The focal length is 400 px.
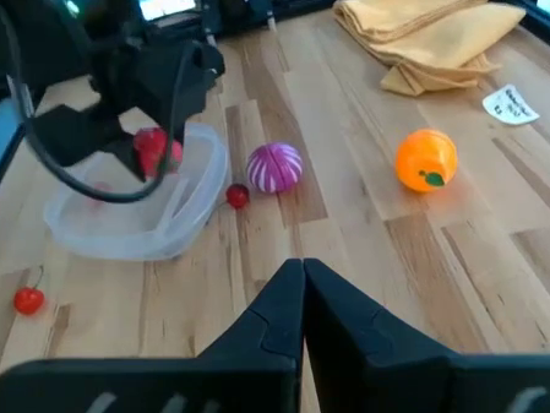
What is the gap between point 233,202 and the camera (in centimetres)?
40.2

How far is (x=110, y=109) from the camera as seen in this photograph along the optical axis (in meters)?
0.31

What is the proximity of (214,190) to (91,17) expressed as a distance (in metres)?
0.19

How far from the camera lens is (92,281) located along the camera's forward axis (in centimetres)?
37.6

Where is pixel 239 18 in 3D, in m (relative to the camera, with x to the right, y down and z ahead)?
(-0.060, -0.317, 0.674)

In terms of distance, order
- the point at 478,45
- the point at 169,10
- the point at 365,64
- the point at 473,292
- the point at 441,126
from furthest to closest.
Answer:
the point at 169,10 → the point at 365,64 → the point at 478,45 → the point at 441,126 → the point at 473,292

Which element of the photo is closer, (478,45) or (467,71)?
(467,71)

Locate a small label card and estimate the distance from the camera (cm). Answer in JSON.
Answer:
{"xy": [510, 104], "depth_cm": 43.4}

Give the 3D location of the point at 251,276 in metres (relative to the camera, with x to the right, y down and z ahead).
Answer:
(-0.020, 0.061, 0.348)

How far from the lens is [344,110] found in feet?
1.59

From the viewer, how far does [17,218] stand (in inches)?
18.06

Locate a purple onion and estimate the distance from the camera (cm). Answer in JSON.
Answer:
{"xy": [273, 167], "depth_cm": 39.5}

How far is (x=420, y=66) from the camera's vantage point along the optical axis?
0.47 metres

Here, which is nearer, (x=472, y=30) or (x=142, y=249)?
(x=142, y=249)

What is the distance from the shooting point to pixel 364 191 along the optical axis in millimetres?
390

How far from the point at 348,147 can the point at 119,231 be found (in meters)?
0.26

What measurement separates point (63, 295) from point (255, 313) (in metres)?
0.36

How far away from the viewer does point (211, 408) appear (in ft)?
0.12

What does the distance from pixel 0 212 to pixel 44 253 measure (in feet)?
0.38
